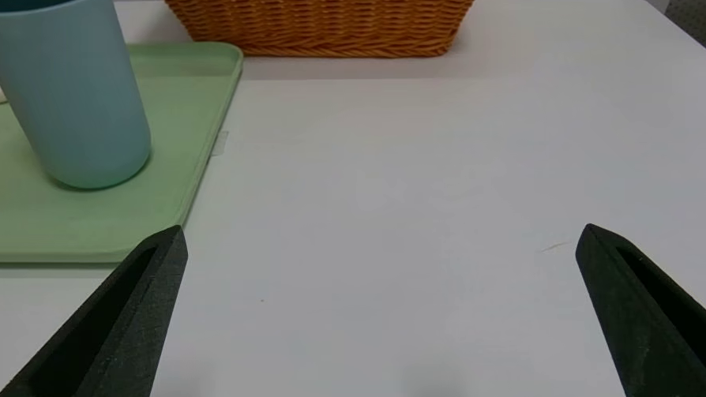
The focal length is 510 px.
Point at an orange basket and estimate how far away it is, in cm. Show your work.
Location: (309, 16)
Opposite edges: (177, 16), (463, 16)
Apparent size = 463 − 177 = 286 px
Real size ≈ 23.4 cm
Distance = focal length × real size / apparent size = 510 × 23.4 / 286 = 41.7 cm
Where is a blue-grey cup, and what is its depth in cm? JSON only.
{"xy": [42, 18], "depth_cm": 23.2}
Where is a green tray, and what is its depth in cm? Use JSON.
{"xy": [20, 219], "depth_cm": 29.1}
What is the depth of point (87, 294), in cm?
25.2
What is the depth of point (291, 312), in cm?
24.0
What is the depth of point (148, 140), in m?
0.320
